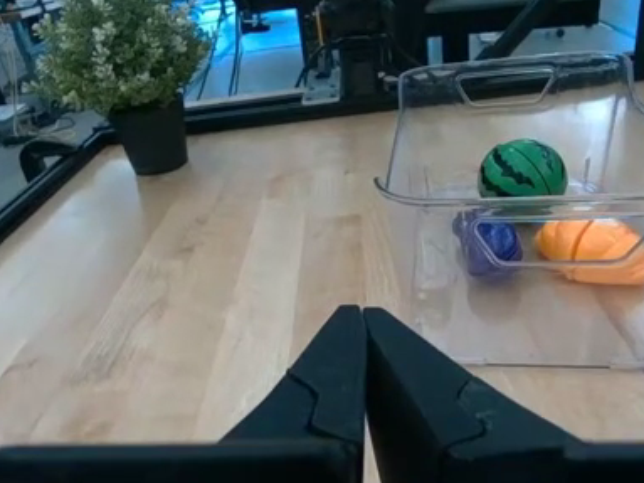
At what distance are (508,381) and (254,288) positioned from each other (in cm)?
18.8

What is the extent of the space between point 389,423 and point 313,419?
0.078 ft

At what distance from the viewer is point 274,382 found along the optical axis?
0.310m

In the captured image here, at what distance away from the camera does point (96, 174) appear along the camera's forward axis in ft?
2.154

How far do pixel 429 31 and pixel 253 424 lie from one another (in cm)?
113.1

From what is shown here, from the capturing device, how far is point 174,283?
418 mm

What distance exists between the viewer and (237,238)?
0.468m

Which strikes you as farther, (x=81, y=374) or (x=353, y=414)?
(x=81, y=374)

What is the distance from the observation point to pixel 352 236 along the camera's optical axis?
446mm

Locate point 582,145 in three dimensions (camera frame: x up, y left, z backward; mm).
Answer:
(82, -224, -468)

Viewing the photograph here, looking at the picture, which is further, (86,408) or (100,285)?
(100,285)

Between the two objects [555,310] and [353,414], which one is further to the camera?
[555,310]

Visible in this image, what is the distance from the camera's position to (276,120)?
29.15 inches

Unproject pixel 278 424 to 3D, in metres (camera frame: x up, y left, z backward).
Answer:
(-0.021, 0.005, -0.062)

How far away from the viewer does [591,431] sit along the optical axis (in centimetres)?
25.5

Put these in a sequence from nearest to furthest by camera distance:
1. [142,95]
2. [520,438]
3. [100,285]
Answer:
[520,438]
[100,285]
[142,95]

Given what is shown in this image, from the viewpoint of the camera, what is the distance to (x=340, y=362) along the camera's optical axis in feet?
0.262

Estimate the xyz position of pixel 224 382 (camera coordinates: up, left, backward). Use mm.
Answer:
(-82, 57, -315)

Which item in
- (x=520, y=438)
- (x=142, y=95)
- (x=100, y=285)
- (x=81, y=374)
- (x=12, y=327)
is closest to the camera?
(x=520, y=438)

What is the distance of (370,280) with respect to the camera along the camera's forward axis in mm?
387

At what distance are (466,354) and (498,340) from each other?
2.0 cm

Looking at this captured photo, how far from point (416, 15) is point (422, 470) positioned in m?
1.120

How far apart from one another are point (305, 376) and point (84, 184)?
0.622 metres
